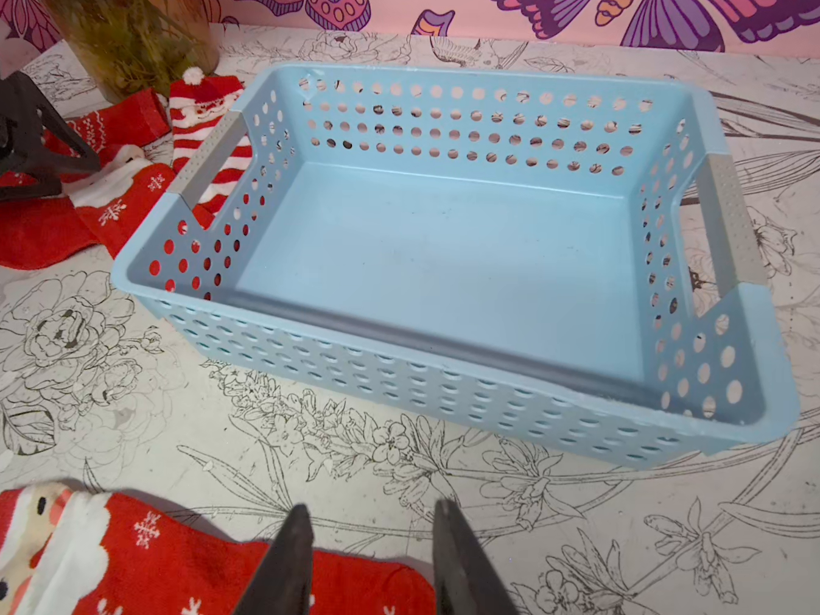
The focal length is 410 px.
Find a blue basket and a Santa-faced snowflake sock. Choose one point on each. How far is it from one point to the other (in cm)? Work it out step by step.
Blue basket: pixel (436, 260), depth ≈ 29.6 cm
Santa-faced snowflake sock: pixel (128, 590), depth ≈ 19.6 cm
Offset in the image plane ≈ 22.4 cm
Depth offset = 29.6 − 19.6 = 10.0 cm
Straight-line distance = √(offset in the image plane² + depth offset²) = √(22.4² + 10.0²) = 24.5 cm
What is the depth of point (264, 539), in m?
0.21
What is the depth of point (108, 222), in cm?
33.8
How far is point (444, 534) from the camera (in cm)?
8.3
